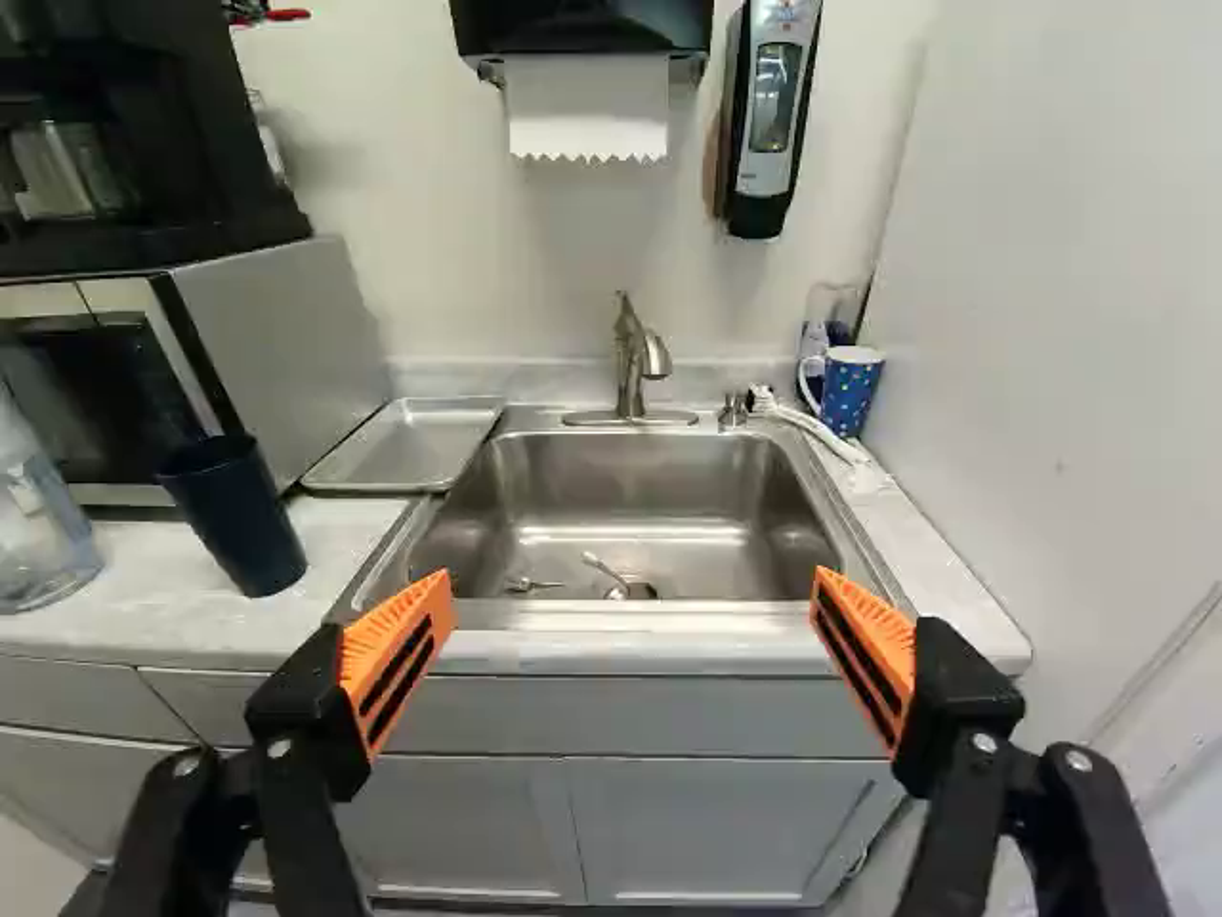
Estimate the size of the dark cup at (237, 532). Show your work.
True size ≈ 17.8 cm
Edge pixels: (198, 441), (265, 595)
Size in pixels = √((265 - 198)² + (595 - 441)²) = 168 px
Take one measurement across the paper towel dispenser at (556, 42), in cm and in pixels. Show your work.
True size ≈ 29.2 cm
Edge pixels: (457, 42), (709, 42)
Size in pixels = 709 - 457 = 252 px
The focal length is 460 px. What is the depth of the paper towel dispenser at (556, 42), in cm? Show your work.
Distance = focal length · true size / size in pixels = 460 · 29.2 / 252 = 53.3 cm
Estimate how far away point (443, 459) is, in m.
0.751
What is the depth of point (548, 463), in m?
0.865
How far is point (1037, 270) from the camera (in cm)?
43.5
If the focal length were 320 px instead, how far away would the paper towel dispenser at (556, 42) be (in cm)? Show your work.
Distance = focal length · true size / size in pixels = 320 · 29.2 / 252 = 37.1 cm
